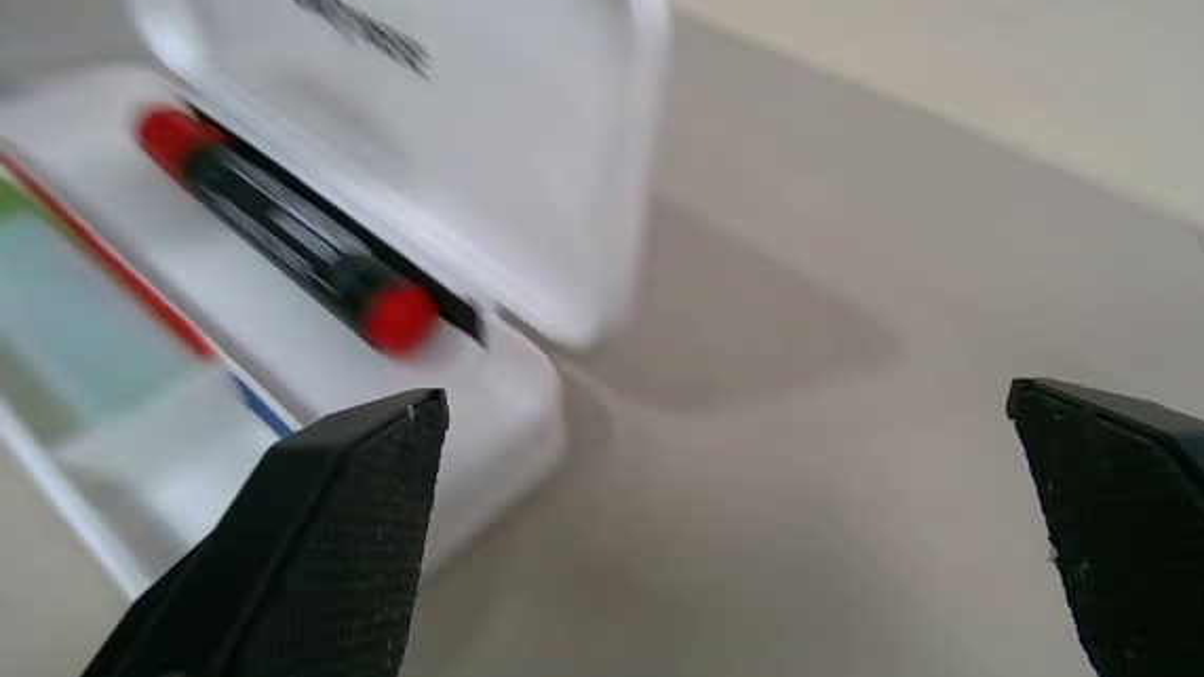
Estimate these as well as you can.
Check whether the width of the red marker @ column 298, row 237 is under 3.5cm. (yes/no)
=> Yes.
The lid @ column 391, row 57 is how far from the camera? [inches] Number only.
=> 7.6
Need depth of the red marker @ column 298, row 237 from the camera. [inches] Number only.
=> 8.4
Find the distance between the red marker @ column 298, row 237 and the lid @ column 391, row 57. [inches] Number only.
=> 2.1
